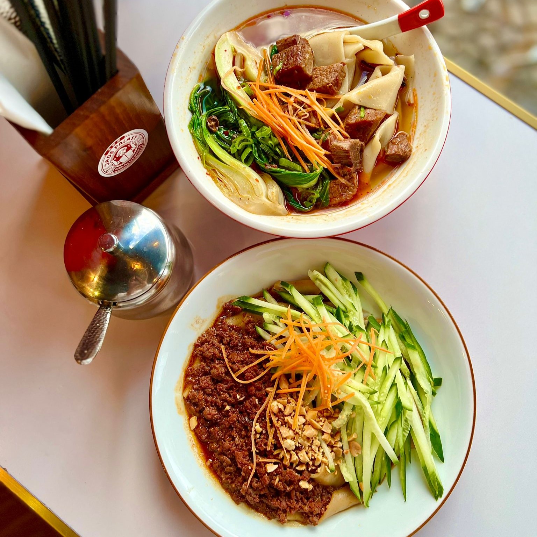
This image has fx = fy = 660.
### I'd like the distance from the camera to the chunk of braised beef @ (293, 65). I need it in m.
0.429 m.

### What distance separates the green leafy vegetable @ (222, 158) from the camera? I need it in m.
0.436 m.

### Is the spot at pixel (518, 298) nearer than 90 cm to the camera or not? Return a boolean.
True

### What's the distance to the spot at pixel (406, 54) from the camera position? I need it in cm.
44.4 cm.

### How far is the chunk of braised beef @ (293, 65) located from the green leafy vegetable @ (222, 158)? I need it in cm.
7.6 cm.

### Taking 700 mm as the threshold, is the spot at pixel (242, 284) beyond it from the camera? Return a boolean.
False

